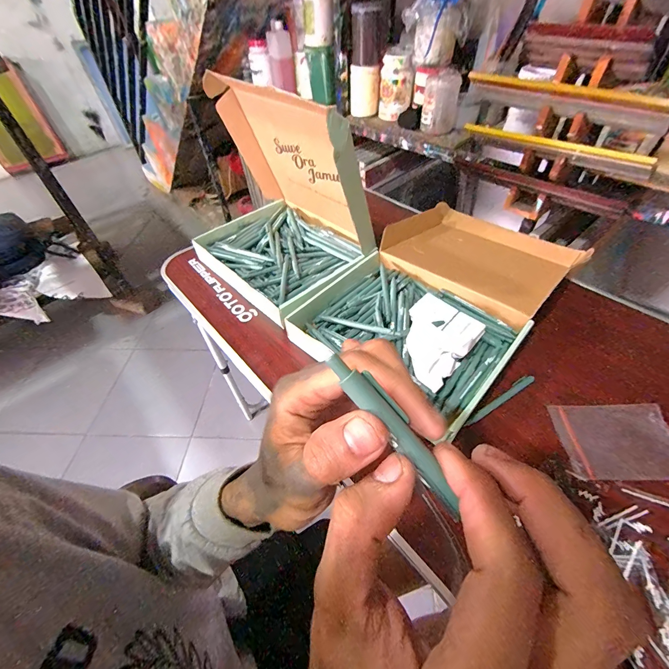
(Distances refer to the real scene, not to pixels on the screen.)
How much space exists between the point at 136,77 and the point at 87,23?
33.6 centimetres

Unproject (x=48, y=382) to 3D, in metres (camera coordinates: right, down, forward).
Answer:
(-1.140, 0.189, 1.299)

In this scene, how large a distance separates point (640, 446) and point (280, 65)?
145.7 centimetres

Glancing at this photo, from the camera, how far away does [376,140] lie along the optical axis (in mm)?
1037

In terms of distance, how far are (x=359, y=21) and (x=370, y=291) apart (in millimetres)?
844

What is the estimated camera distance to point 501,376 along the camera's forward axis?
495 mm

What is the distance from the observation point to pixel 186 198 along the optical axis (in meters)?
2.036

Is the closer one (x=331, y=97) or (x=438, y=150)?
(x=438, y=150)

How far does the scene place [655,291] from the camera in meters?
1.188

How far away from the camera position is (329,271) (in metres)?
0.638

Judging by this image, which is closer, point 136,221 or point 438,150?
point 438,150

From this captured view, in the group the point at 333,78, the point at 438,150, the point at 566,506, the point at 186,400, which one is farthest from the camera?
the point at 186,400

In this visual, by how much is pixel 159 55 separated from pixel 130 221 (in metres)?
1.008

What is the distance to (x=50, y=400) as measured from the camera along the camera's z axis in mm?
1271

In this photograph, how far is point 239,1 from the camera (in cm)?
100.6

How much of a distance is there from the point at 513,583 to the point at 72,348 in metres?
1.735

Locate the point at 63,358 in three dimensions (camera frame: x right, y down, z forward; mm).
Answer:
(-1126, 101, 1358)

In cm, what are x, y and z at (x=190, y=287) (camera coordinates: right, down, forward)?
(-30.2, -9.9, 68.4)

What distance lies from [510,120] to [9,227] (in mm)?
1882

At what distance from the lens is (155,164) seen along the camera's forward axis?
1.999 metres

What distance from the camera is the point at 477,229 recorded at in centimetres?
74.4

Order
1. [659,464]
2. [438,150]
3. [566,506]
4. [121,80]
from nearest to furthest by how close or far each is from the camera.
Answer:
[566,506], [659,464], [438,150], [121,80]

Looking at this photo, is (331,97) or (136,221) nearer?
(331,97)
